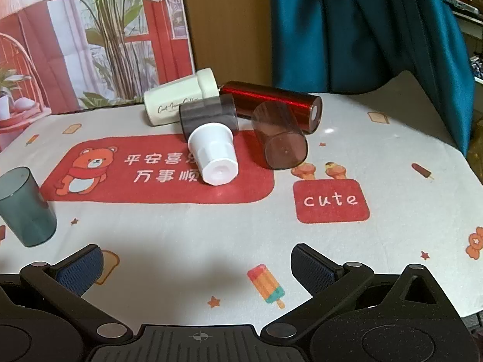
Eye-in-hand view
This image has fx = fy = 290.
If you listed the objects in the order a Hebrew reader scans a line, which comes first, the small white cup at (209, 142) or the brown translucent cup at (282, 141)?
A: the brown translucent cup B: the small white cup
A: the brown translucent cup
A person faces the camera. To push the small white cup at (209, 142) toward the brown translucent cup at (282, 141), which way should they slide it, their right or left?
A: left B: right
A: left
